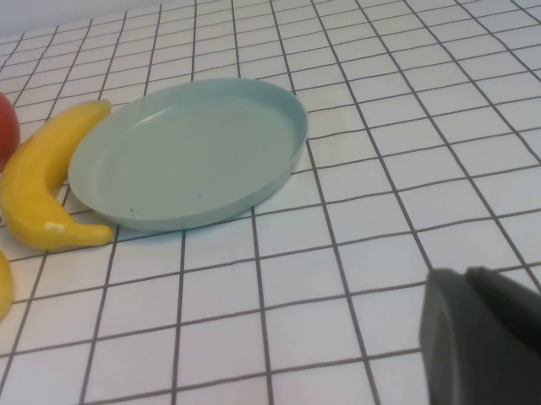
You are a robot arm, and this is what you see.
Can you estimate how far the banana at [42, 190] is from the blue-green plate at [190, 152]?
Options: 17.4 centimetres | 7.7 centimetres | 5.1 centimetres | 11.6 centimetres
11.6 centimetres
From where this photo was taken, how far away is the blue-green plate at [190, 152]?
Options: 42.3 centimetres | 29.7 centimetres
42.3 centimetres
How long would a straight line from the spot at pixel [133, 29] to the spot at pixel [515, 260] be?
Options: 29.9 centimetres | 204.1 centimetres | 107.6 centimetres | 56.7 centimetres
56.7 centimetres
